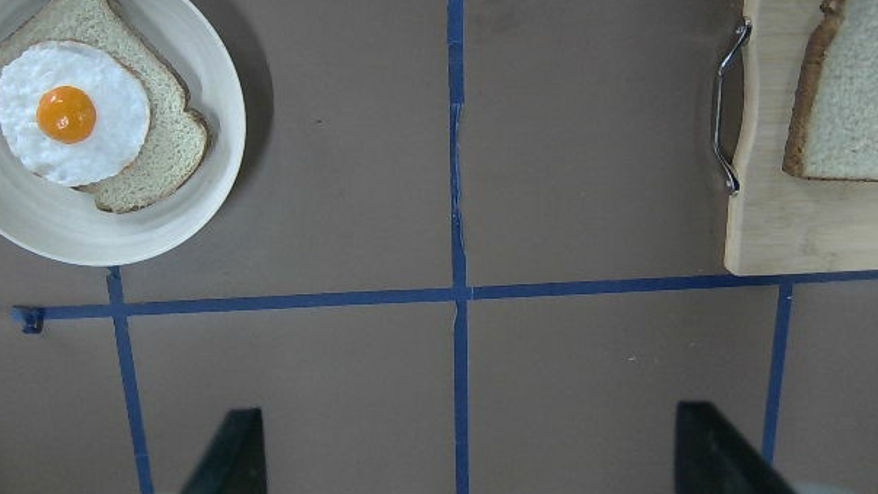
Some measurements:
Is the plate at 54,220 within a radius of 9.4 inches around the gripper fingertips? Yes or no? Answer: No.
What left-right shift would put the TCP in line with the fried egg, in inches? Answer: About 9 inches left.
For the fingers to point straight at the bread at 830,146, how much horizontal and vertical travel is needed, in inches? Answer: The move is 10 inches right and 2 inches up.
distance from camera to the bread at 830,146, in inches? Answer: 17 inches or so.
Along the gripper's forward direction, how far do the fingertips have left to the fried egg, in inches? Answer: The fried egg: 10 inches.
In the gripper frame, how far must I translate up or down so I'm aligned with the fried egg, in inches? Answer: About 3 inches up.
